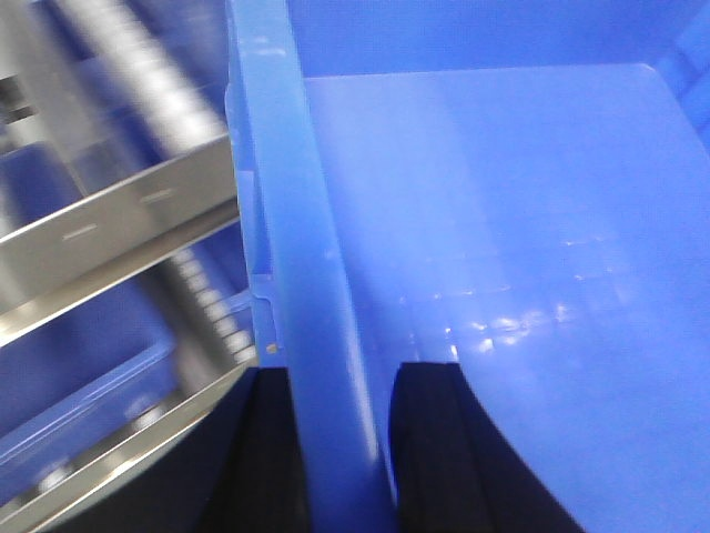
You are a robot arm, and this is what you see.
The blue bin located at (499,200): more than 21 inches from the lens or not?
no
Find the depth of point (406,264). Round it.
12 inches
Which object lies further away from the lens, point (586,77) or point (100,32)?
point (100,32)
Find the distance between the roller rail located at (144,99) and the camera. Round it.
17 inches
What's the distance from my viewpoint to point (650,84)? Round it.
16 inches
